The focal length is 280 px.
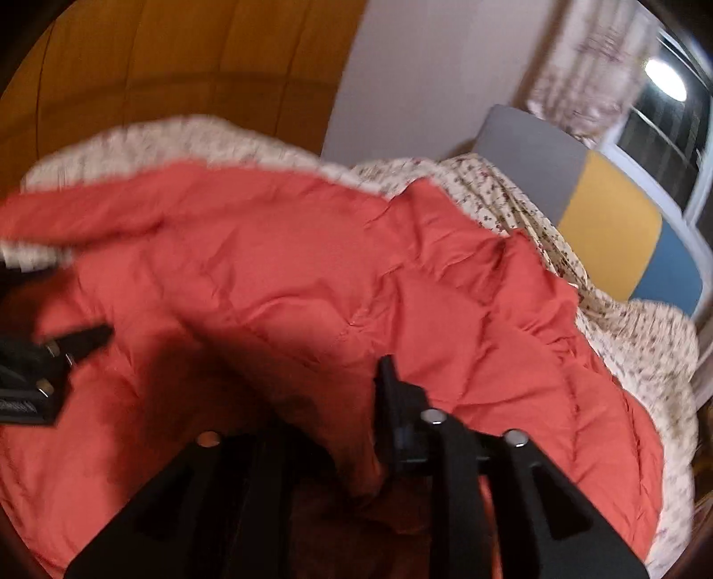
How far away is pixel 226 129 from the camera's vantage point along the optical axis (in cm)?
44.4

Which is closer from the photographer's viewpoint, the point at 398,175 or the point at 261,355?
the point at 261,355

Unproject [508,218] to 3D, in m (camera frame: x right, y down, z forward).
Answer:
(0.472, -0.251, 0.734)

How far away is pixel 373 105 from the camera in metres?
1.236

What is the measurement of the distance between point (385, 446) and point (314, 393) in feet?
0.096

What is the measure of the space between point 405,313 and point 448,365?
0.037 meters

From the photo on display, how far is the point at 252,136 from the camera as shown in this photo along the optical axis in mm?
412

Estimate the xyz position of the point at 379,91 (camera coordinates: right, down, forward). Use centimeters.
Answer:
(12.3, -112.3, 117.5)

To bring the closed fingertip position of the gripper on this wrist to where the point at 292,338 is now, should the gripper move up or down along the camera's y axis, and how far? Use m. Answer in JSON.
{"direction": "up", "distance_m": 0.020}

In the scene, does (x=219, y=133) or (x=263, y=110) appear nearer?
(x=219, y=133)

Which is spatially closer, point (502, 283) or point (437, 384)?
point (437, 384)

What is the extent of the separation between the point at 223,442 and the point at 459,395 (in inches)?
3.94

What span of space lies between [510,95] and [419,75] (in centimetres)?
47.2

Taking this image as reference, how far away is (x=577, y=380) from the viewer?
0.144 m

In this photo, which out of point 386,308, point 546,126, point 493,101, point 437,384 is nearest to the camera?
point 437,384

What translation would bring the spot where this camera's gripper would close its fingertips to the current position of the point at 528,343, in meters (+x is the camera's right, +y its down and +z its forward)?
(0.105, -0.009, 0.016)

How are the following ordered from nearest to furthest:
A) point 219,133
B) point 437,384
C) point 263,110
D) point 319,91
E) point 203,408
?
point 203,408 → point 437,384 → point 219,133 → point 263,110 → point 319,91

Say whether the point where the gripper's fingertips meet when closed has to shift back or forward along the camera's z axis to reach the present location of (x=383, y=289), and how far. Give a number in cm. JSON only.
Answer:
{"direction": "forward", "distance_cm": 3.2}

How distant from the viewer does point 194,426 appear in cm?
8.1

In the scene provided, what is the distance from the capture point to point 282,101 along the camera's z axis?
1096mm

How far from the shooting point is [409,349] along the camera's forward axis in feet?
0.427

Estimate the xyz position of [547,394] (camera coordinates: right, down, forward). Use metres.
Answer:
(0.105, 0.052, 0.118)

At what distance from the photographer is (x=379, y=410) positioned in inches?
3.54

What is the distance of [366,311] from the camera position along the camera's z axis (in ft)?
0.479

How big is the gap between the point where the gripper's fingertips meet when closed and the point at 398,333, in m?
0.029

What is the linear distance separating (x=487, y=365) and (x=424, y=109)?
1.385 metres

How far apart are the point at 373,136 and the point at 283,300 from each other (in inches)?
58.96
